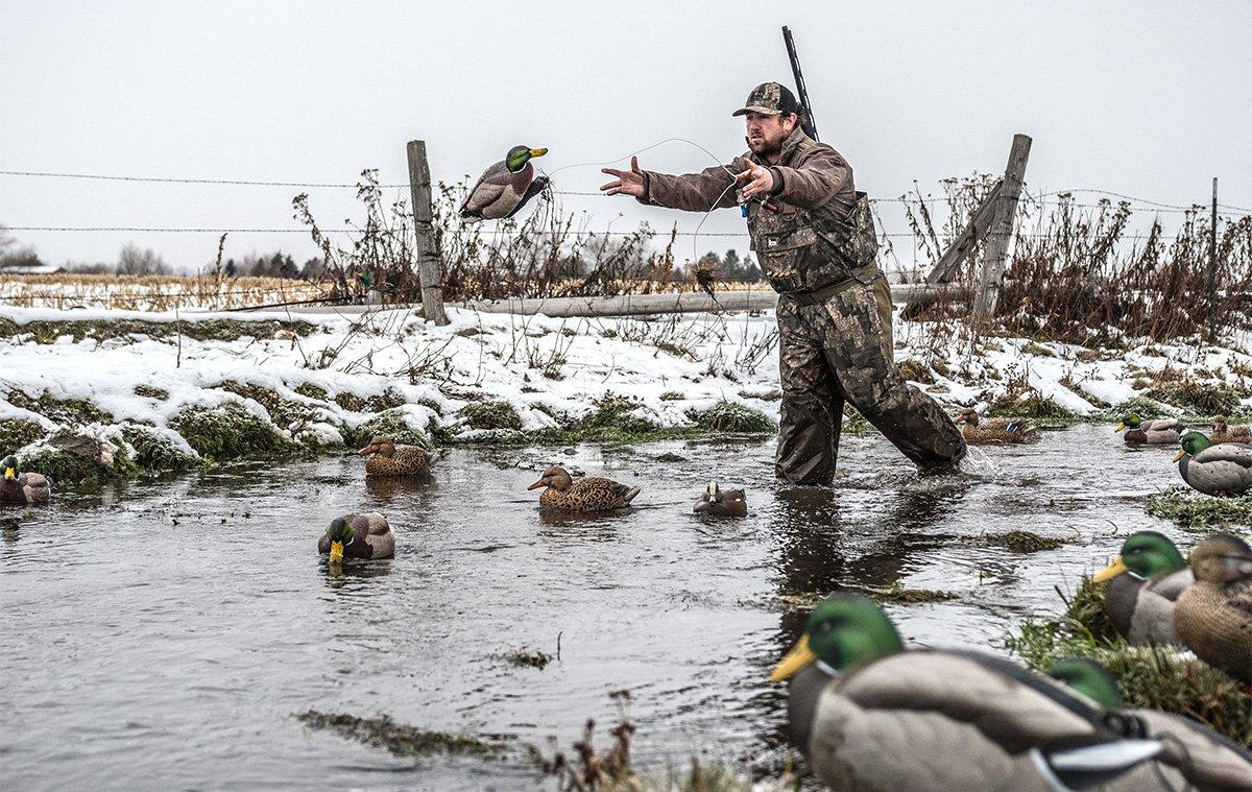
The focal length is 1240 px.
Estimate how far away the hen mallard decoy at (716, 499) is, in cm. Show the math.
Opposite edges: (694, 505), (747, 511)
Real size ≈ 30.2 cm
Size in the image = sqrt((747 - 694)^2 + (511 - 505)^2) = 53 px
Depth = focal length * real size / size in the image = 1240 * 30.2 / 53 = 706.6 cm
